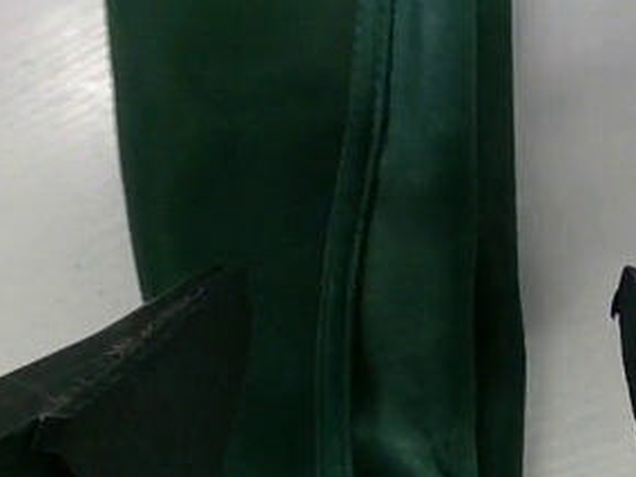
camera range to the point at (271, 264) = 193 mm
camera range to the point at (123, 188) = 215 mm
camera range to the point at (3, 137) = 217 mm
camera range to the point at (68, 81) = 209 mm
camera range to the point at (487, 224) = 182 mm
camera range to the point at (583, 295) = 197 mm
